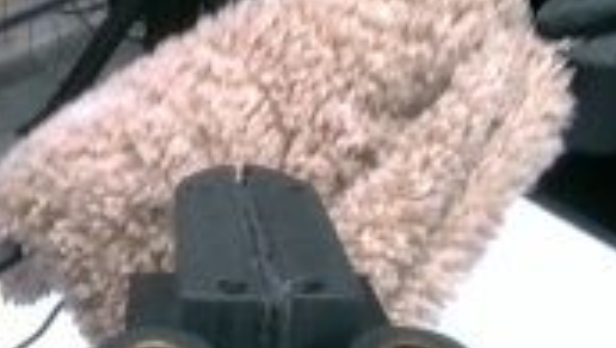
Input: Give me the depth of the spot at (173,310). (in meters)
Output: 0.082 meters
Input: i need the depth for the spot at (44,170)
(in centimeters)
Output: 12.0 centimeters
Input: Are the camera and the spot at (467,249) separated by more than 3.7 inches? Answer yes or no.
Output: Yes
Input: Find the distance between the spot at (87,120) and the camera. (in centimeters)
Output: 12.6 centimeters
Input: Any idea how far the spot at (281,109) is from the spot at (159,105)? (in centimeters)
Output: 2.3 centimeters
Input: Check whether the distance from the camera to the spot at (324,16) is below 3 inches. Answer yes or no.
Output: No
